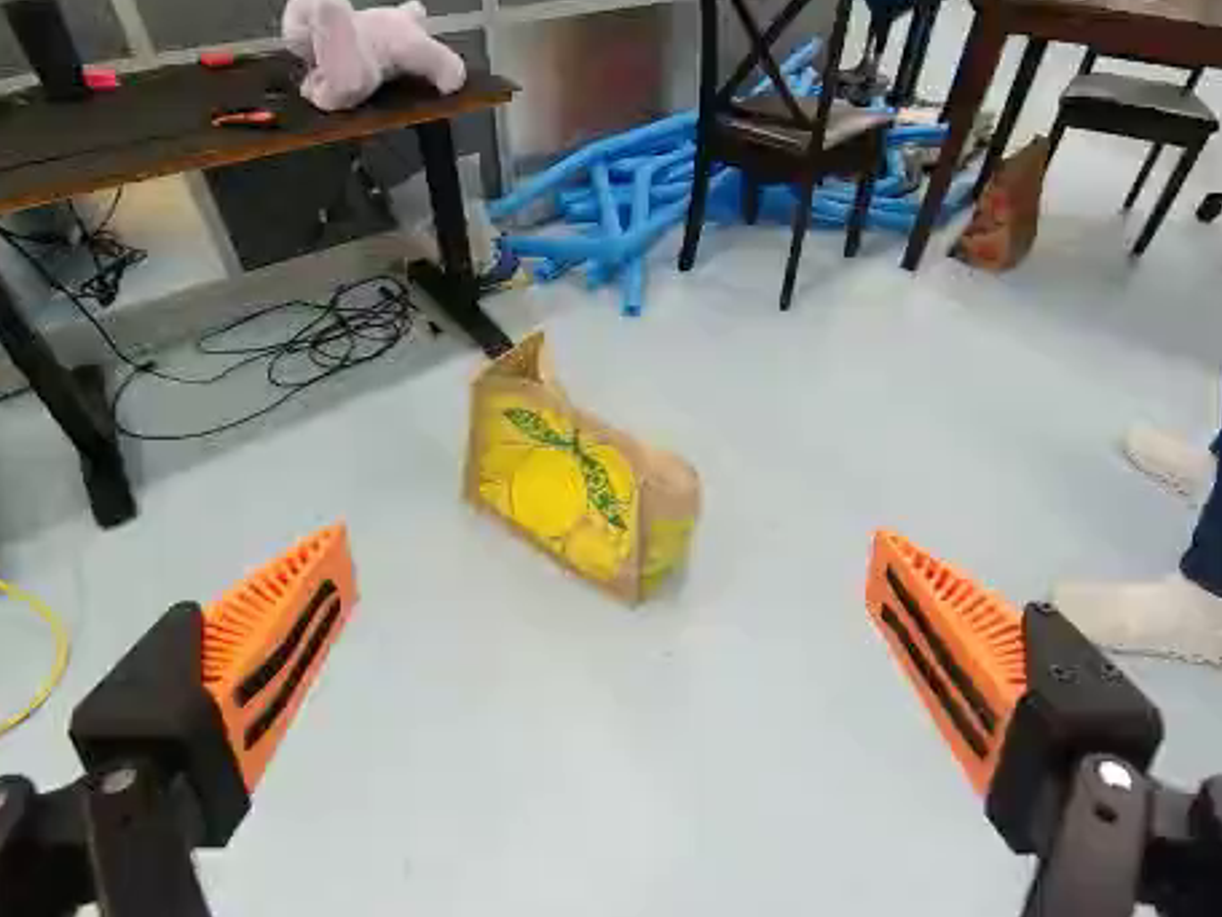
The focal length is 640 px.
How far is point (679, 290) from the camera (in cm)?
192.6
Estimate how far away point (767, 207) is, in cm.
227.5
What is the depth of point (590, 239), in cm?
185.7
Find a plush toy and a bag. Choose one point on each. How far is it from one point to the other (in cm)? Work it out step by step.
Plush toy: at (352, 49), depth: about 112.3 cm
Bag: at (596, 494), depth: about 110.7 cm
Difference across the image: about 89.3 cm
Depth difference = 112.3 - 110.7 = 1.6 cm
Distance = sqrt(difference across the image^2 + depth difference^2) = sqrt(89.3^2 + 1.6^2) = 89.3 cm
